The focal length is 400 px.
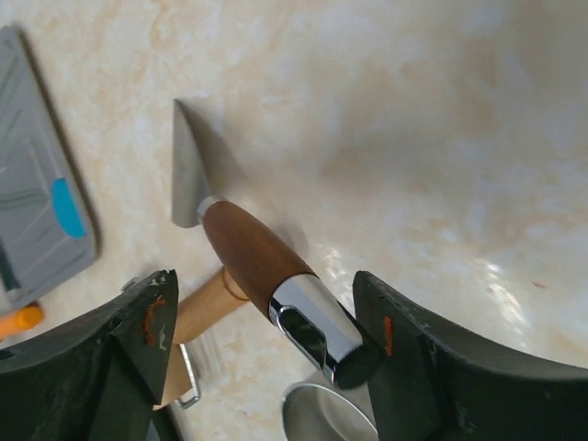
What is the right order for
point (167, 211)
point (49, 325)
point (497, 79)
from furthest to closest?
point (49, 325)
point (167, 211)
point (497, 79)

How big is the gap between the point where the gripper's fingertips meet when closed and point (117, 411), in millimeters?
68

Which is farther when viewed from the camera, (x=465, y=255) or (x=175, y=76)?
(x=175, y=76)

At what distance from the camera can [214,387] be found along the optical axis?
1.056 feet

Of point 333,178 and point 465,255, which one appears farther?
point 333,178

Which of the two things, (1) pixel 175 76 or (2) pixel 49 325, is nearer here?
(1) pixel 175 76

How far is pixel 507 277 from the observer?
17.2cm

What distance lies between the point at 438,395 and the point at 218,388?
277mm

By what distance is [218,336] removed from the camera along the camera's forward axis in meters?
0.30

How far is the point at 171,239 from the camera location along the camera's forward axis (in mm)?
312

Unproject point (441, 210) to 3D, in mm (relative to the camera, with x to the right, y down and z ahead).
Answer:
(66, -4, 182)

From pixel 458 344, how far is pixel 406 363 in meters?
0.02

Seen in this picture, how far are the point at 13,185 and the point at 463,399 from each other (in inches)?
22.81

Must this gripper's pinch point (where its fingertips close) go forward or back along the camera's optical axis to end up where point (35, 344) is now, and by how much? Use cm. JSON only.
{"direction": "back", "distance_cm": 7.1}

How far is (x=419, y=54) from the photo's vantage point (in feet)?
0.57

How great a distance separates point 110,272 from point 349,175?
287 mm

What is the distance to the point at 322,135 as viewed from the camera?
0.690 ft

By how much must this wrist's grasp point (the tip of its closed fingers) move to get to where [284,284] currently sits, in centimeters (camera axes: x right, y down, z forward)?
(0.8, -0.2, -2.6)

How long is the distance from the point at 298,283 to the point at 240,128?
14.7cm

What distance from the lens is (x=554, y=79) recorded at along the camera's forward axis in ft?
0.49

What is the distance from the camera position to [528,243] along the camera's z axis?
0.17m

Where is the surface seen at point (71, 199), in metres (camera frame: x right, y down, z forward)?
(-0.227, -0.021, 0.392)

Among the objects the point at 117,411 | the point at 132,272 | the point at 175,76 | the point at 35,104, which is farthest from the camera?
the point at 35,104

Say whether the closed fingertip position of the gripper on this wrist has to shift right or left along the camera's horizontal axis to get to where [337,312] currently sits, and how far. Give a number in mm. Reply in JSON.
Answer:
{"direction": "right", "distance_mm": 24}

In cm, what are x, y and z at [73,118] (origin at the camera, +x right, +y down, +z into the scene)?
(-20.8, -9.6, 36.2)

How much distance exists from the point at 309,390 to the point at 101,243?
0.26m

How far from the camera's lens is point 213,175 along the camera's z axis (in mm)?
265
